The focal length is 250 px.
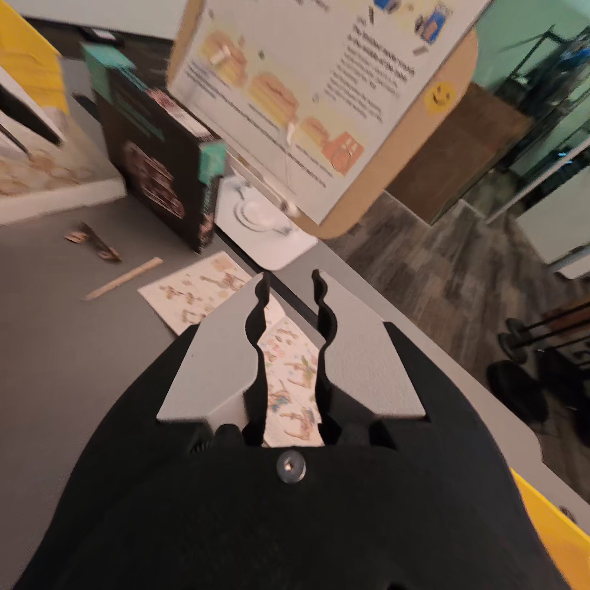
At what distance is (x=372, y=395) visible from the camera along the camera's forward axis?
0.224 ft

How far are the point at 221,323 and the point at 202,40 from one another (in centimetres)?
40.4

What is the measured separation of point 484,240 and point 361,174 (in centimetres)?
325.4

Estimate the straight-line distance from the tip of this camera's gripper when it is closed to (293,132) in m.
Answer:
0.228

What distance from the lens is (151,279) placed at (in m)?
0.340

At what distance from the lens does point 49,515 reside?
0.200 metres

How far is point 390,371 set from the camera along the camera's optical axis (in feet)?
0.247

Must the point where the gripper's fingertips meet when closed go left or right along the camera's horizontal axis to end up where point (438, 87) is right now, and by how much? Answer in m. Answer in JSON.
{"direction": "right", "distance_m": 0.134}

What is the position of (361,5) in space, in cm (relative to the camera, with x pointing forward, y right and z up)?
(23.3, 6.3, 27.2)

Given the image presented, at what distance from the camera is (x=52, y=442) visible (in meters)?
0.223

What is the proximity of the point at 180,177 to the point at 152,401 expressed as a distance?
1.015ft

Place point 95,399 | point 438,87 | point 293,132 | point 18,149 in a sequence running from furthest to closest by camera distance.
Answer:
point 293,132 → point 95,399 → point 438,87 → point 18,149

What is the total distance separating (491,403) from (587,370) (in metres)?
1.418

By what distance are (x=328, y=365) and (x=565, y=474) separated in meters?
2.181

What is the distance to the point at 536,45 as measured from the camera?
363.6 cm

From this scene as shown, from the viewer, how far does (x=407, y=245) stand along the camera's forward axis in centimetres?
209.3

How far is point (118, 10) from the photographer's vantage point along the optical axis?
2125mm

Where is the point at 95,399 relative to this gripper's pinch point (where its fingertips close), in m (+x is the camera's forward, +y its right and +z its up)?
(0.097, -0.199, -0.119)

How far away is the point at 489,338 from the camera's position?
1807mm

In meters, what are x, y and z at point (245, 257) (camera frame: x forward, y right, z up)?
(0.424, -0.085, 0.064)

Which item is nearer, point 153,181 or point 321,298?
point 321,298

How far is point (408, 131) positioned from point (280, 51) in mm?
171

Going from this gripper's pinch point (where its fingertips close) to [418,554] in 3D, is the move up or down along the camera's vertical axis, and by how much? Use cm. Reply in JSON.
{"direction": "down", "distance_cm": 5.5}

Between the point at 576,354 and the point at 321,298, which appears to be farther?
the point at 576,354

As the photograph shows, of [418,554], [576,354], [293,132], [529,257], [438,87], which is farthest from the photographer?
[529,257]

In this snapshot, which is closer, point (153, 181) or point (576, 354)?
point (153, 181)

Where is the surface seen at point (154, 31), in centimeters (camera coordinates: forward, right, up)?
(239.2, -135.9, 254.9)
